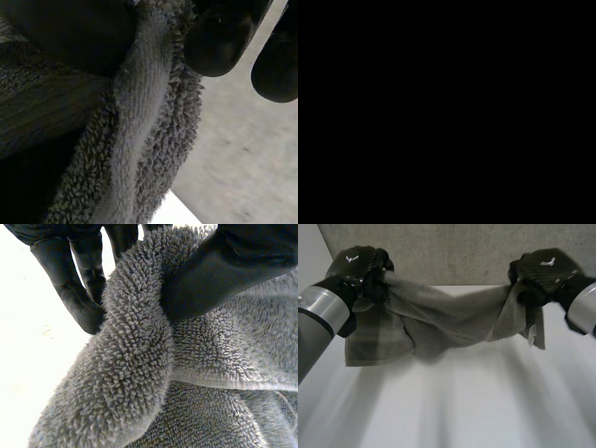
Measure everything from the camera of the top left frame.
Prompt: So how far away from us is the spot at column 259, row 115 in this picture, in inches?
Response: Approx. 26.5 in.

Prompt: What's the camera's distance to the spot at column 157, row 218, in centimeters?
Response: Approx. 64.6 cm.

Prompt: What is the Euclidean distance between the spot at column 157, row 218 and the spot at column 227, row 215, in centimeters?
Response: Approx. 14.6 cm.

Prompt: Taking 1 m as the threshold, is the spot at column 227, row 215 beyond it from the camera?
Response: No.

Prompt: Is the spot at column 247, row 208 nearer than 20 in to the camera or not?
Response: No.

